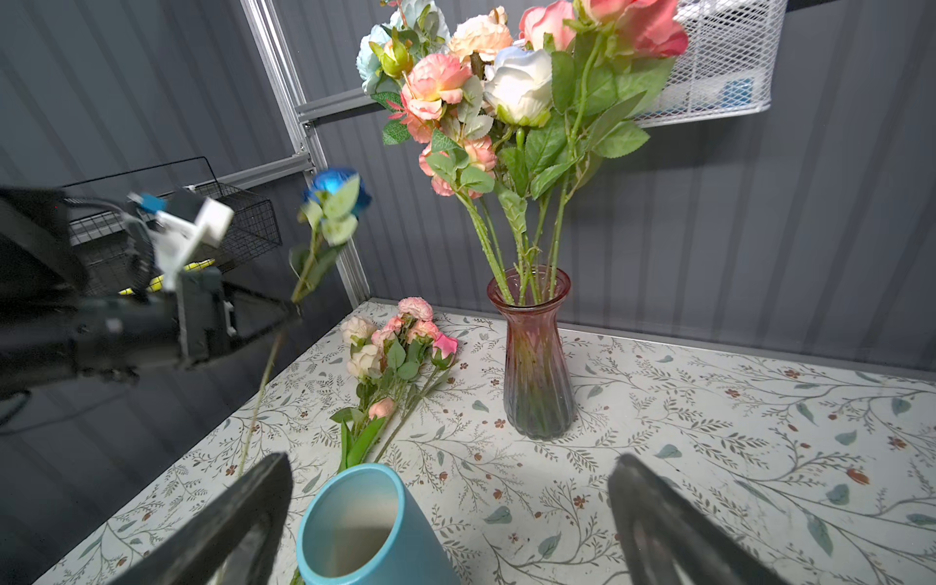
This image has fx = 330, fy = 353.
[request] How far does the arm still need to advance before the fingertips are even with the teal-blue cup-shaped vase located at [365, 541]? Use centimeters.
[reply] Close to 8.2 cm.
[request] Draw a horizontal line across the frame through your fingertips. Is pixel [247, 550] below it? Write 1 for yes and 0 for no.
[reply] 1.
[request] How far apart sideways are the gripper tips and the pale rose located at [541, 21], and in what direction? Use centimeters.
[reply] It's 8.2 cm right.
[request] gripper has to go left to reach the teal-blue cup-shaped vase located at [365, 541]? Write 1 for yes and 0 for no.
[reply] 1
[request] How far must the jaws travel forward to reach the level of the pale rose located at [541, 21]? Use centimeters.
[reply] Looks like 32.8 cm.
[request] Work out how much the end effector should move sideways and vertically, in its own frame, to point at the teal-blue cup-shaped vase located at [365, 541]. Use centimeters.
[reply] It's 6.9 cm left and 19.0 cm down in the gripper's frame.
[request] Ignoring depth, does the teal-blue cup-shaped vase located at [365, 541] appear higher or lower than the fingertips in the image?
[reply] The teal-blue cup-shaped vase located at [365, 541] is lower in the image.
